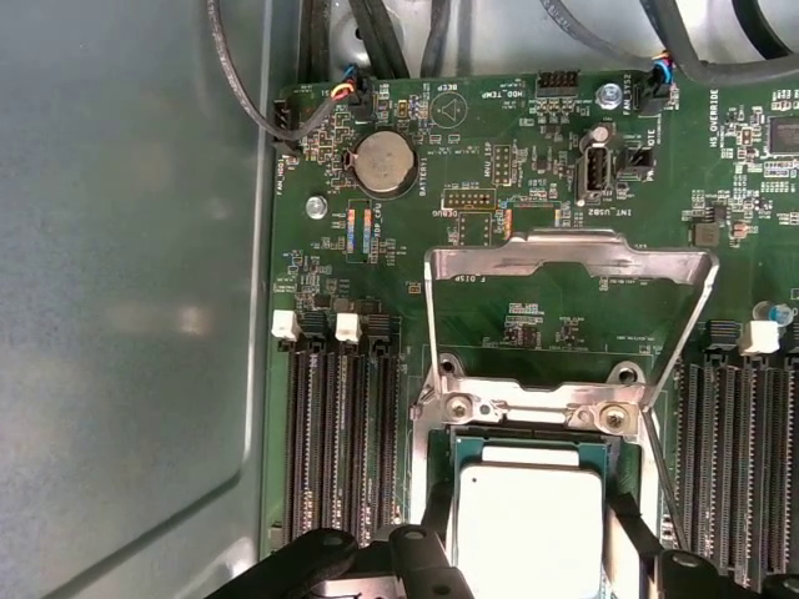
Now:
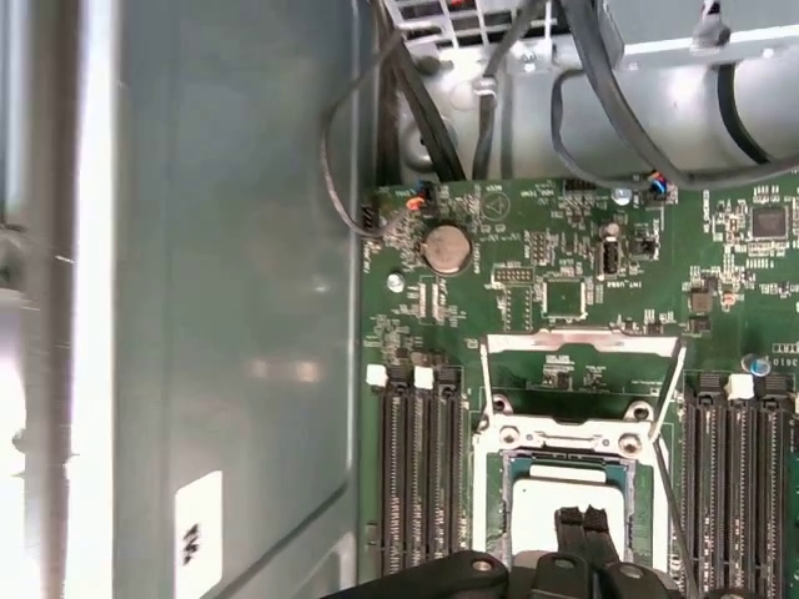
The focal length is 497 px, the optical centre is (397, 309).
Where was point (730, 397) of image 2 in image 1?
[747, 352]
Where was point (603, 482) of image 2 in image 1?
[576, 466]
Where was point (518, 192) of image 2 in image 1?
[478, 93]
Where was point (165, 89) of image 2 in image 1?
out of view
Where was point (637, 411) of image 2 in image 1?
[622, 374]
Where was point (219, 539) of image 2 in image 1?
out of view
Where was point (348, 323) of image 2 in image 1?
[252, 259]
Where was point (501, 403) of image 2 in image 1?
[449, 365]
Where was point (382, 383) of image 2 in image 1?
[292, 335]
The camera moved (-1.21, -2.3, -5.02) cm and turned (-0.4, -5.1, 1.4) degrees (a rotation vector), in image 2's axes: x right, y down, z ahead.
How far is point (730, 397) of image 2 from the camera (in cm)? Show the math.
In image 1: (747, 352)
Lens distortion: small
With the camera's turn undone = (747, 352) rotated by (0.4, 5.1, -1.4) degrees = (819, 342)
Parallax in x = 819 - 730 = 89 px
Pixels from centre = 819 - 397 = 422 px
Depth = (focal length * move right - pixels from centre * move ahead) / parallax = (497 * (-1.21) - 422 * (-5.02)) / 89 = (-601.37 - (-2118.44)) / 89 = 1517.07 / 89 = 17.0 cm
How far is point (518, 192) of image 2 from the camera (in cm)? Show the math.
In image 1: (478, 93)
Lens distortion: small
With the camera's turn undone = (478, 93) rotated by (0.4, 5.1, -1.4) degrees = (519, 82)
Parallax in y = 82 - 192 = -110 px
Pixels from centre = 82 - 309 = -227 px
Depth = (focal length * move down - pixels from centre * move ahead) / parallax = (497 * (-2.3) - (-227) * (-5.02)) / (-110) = (-1143.1 - 1139.54) / (-110) = -2282.64 / (-110) = 20.8 cm
